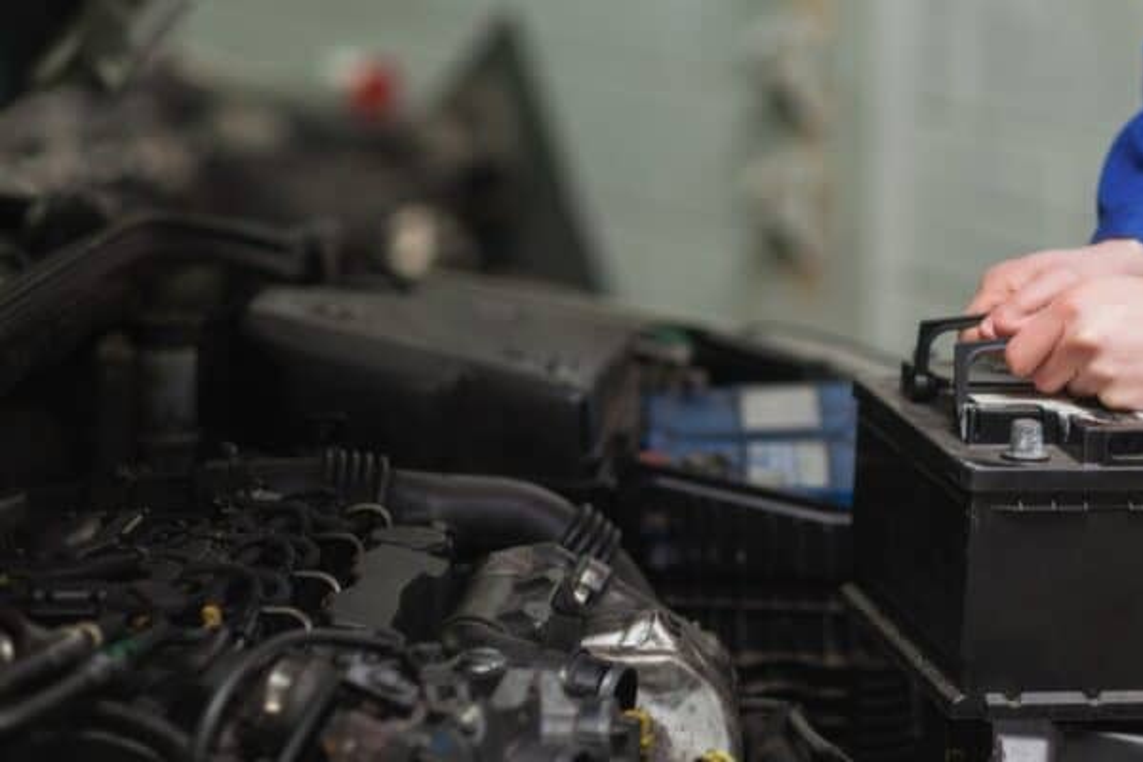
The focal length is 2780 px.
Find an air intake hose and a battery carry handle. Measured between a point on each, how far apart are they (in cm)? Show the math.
Air intake hose: pixel (446, 503), depth ≈ 193.7 cm
Battery carry handle: pixel (961, 360), depth ≈ 177.0 cm
Offset in the image plane ≈ 36.0 cm
Depth offset = 193.7 - 177.0 = 16.7 cm
Total distance = sqrt(offset in the image plane^2 + depth offset^2) = sqrt(36.0^2 + 16.7^2) = 39.7 cm
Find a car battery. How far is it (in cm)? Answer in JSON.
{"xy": [1041, 543], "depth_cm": 169.8}
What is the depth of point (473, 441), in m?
2.107
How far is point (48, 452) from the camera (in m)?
2.153
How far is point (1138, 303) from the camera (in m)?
1.770
